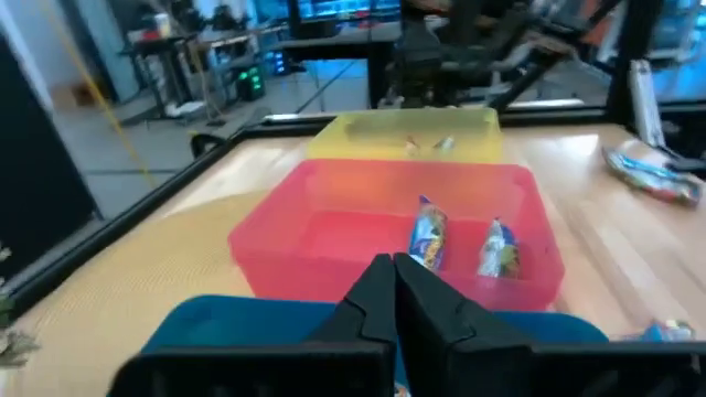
Am I, at my fingertips, closer than 14 cm to the red tray near (427,232)?
No.
